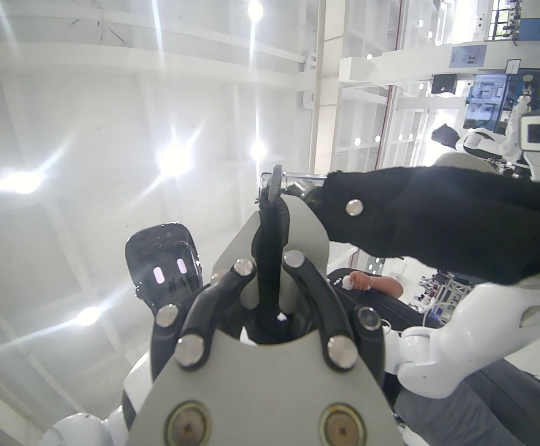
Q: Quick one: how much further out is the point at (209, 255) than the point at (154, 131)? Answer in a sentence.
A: How much farther the point at (209, 255) is than the point at (154, 131) from the camera: 4.0 feet.
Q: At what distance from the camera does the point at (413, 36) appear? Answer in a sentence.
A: The point at (413, 36) has a depth from the camera of 14.4 feet.
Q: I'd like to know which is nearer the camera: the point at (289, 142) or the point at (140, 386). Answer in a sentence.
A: Checking the point at (289, 142) against the point at (140, 386), the one with less depth is the point at (140, 386).
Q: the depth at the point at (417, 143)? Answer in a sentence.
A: In this image, the depth of the point at (417, 143) is roughly 18.0 feet.
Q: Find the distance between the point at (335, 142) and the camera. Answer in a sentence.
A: The point at (335, 142) appears at a camera distance of 16.9 feet.
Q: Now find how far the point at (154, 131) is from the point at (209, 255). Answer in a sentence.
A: The estimated distance from the point at (154, 131) to the point at (209, 255) is 9.5 feet.
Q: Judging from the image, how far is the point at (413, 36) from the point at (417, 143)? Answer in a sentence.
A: The 3D distance between the point at (413, 36) and the point at (417, 143) comes to 8.5 feet.
